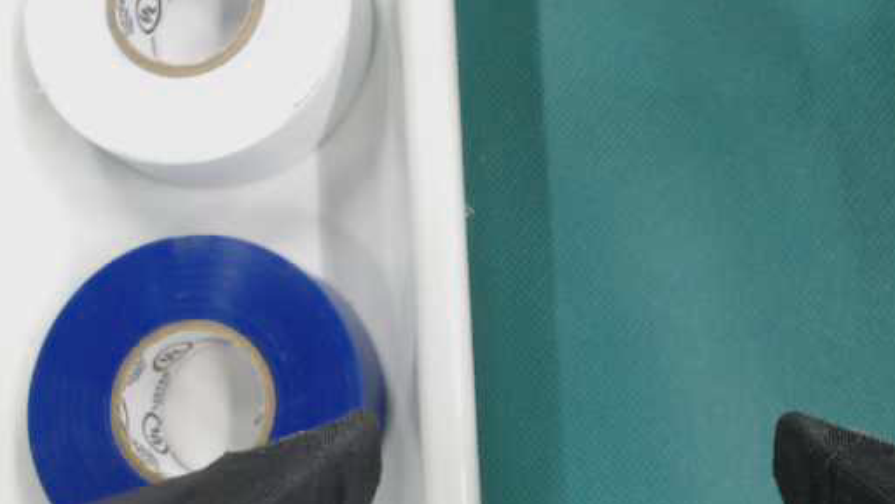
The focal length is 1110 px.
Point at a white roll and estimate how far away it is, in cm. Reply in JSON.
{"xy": [203, 93], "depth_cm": 24.5}
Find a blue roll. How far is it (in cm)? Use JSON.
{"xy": [180, 290], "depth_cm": 24.2}
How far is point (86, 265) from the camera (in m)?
0.265
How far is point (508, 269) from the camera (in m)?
0.253
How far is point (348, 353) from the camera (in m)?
0.236
